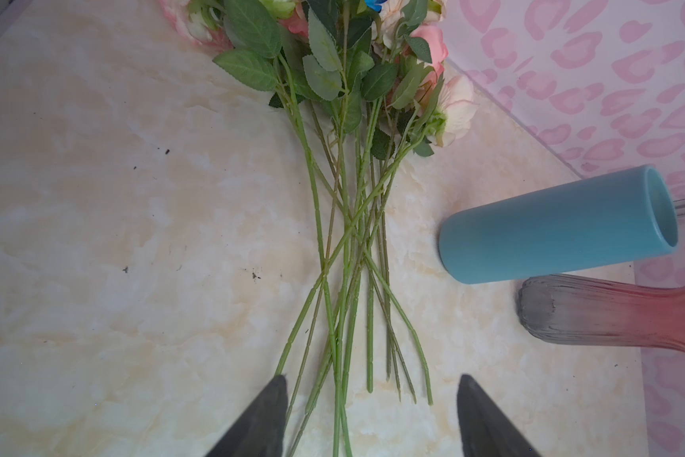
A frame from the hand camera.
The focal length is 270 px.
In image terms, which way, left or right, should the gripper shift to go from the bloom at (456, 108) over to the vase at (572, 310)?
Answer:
right
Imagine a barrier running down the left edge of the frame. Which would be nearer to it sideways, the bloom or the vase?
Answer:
the bloom
